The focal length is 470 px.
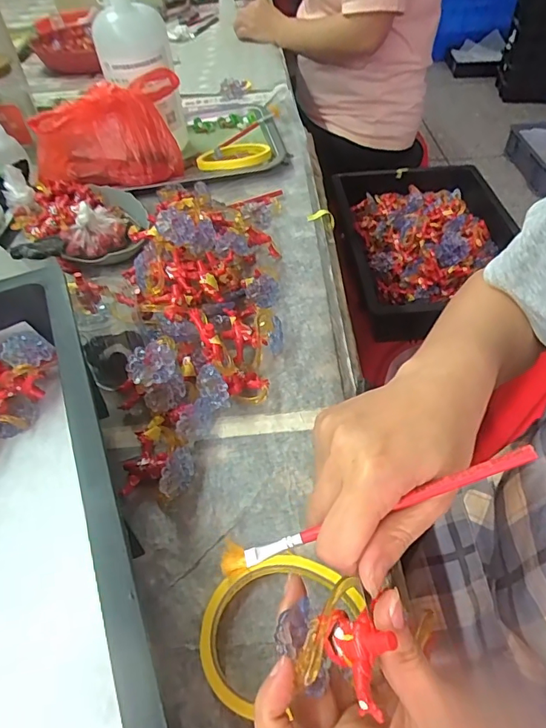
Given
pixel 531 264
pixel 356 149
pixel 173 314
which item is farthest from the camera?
pixel 356 149

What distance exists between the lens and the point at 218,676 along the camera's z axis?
0.865ft

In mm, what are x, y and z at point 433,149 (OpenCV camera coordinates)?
(663, -883, 1936)

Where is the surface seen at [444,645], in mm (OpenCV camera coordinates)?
(128, 209, 349)

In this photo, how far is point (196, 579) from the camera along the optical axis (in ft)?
1.00

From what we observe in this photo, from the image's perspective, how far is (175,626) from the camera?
28.8 centimetres

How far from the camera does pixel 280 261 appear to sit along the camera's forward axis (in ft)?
1.67

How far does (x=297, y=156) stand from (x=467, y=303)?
413mm

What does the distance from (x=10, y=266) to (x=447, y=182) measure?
0.84m

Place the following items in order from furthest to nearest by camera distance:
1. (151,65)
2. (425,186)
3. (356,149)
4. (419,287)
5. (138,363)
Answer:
(356,149) → (425,186) → (419,287) → (151,65) → (138,363)

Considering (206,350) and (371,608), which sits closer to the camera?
(371,608)

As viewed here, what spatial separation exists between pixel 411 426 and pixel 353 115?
0.99m

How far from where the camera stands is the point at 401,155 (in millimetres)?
1103

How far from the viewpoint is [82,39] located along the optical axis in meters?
0.92

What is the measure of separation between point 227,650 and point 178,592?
4.7 cm

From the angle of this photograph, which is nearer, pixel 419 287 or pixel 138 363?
pixel 138 363

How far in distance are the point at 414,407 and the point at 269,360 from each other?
8.08 inches

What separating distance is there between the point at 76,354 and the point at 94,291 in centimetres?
15.1

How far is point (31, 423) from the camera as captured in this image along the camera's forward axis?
383 mm

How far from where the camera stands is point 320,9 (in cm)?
90.8

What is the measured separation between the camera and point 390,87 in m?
0.98

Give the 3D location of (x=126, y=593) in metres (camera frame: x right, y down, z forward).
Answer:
(-0.067, 0.106, 0.216)
